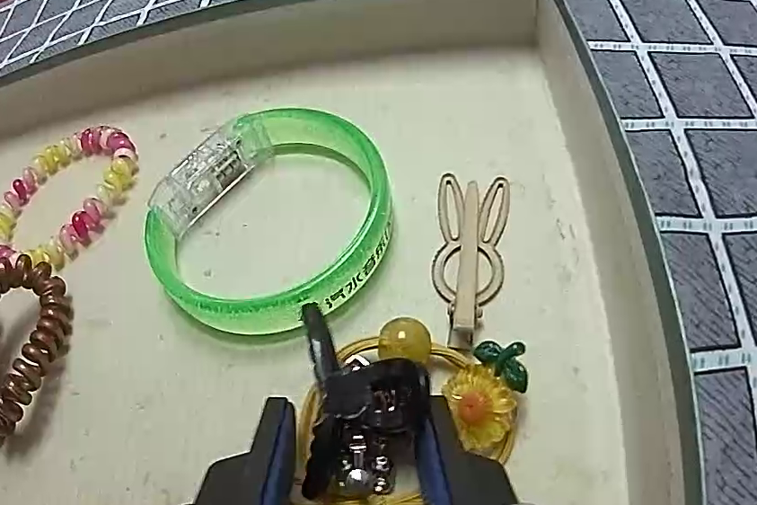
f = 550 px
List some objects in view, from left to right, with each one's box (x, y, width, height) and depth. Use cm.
- green plastic bracelet: [145, 108, 247, 227]; 17.2 cm
- small metal hair clip: [432, 173, 78, 178]; 15.3 cm

